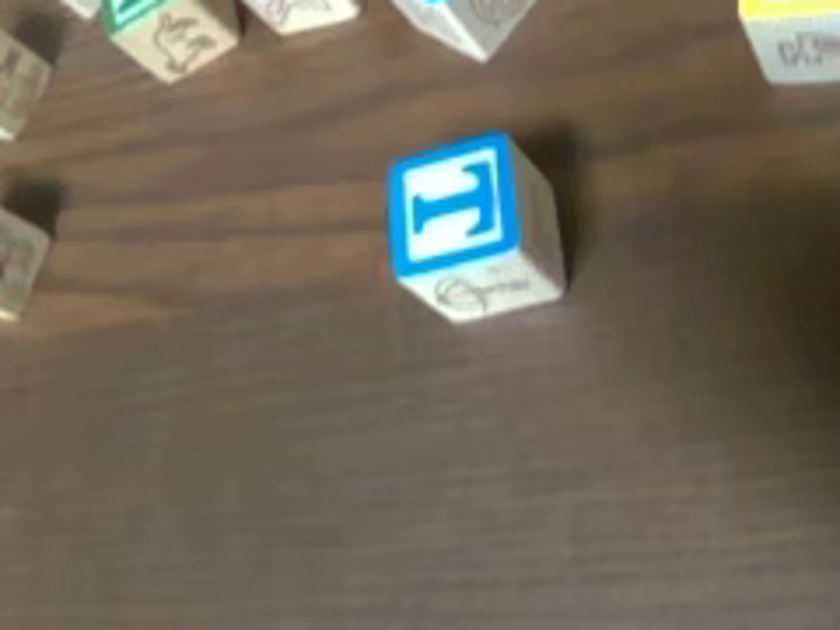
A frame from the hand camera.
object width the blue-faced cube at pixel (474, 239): 3.9 centimetres
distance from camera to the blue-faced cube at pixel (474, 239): 24.6 centimetres
